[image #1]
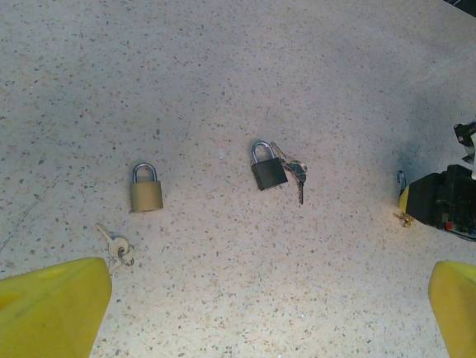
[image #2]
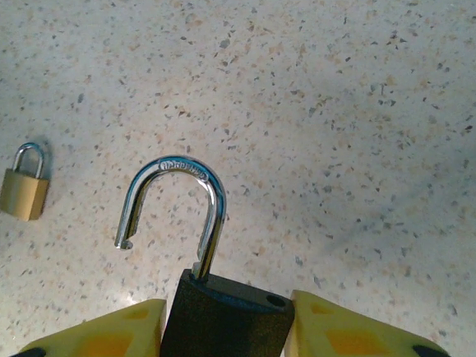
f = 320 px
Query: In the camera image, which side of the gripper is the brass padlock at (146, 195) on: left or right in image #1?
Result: left
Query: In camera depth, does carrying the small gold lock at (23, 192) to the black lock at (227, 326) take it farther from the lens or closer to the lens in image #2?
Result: closer
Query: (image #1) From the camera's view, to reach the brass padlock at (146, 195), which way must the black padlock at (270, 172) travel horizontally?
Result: left
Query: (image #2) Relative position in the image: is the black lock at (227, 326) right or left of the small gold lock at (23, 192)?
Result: right
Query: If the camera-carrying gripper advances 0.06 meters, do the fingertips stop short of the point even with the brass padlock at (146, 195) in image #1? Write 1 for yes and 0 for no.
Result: 1
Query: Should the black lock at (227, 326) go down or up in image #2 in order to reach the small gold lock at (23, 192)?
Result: up
